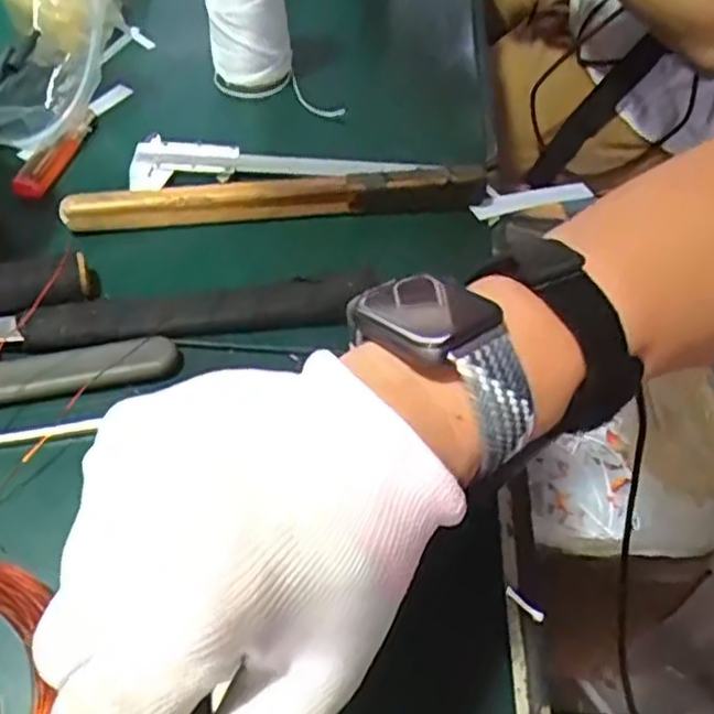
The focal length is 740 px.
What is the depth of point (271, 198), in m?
0.448
